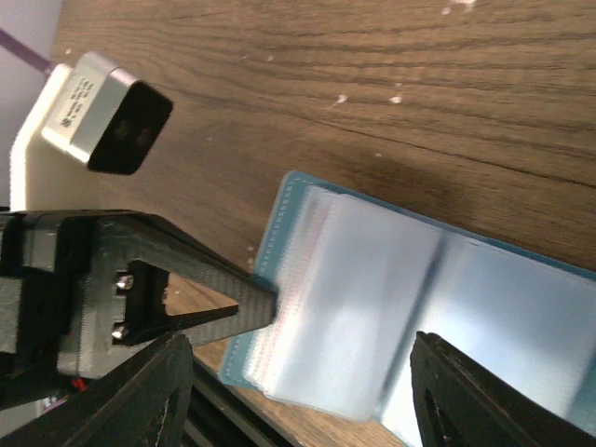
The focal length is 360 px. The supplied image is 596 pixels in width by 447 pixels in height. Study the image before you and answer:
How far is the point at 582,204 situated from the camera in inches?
5.68

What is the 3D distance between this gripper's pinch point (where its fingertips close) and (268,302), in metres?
0.066

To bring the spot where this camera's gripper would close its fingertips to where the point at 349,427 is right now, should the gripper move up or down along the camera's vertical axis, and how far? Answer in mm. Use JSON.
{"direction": "down", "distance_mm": 75}

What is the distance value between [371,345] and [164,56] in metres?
0.294

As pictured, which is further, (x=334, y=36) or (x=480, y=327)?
(x=334, y=36)

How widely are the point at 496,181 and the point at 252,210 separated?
0.144m

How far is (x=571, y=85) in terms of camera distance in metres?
0.149

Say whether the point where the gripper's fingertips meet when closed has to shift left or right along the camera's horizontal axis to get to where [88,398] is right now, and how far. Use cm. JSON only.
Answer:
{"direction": "left", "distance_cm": 3.6}

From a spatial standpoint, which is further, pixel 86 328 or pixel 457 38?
pixel 457 38

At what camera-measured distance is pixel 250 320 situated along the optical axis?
15.9cm

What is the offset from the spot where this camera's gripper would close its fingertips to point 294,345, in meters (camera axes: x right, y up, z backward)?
(-0.002, -0.017, -0.059)

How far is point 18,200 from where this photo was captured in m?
0.145

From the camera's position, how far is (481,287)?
0.152 meters

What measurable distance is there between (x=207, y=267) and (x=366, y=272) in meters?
0.068

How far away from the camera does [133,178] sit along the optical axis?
0.327 meters

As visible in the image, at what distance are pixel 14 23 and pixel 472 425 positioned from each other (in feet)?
2.136

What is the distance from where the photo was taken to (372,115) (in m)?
0.199

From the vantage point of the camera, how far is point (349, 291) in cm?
15.4

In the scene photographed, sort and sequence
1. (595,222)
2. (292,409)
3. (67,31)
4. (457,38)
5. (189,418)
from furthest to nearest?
(67,31), (189,418), (292,409), (457,38), (595,222)

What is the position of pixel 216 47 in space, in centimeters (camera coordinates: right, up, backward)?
(-6.1, 13.5, -27.8)

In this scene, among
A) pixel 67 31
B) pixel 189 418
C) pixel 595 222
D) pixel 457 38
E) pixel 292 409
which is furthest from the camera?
pixel 67 31

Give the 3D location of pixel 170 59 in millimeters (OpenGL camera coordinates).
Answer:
(-108, 142, -311)

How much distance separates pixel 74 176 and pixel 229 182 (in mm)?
111

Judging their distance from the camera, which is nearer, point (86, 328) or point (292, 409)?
point (86, 328)

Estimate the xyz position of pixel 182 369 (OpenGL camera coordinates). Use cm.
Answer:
(-2.8, -3.6, -8.9)

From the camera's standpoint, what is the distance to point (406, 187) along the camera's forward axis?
185 millimetres
